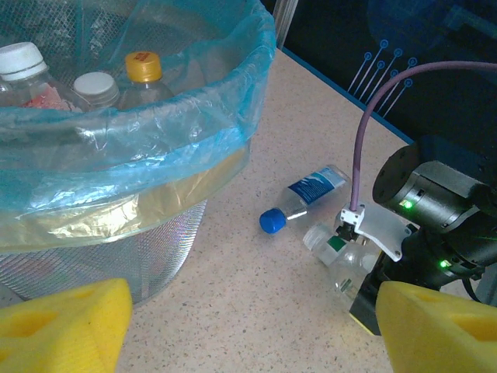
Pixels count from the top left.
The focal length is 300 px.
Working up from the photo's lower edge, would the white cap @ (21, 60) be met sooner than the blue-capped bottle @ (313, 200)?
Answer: No.
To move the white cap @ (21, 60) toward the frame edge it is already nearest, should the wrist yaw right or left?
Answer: Right.
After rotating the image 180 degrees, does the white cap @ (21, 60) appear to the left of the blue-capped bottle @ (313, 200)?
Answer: No.
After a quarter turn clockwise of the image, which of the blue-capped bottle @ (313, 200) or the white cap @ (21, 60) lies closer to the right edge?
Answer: The white cap.
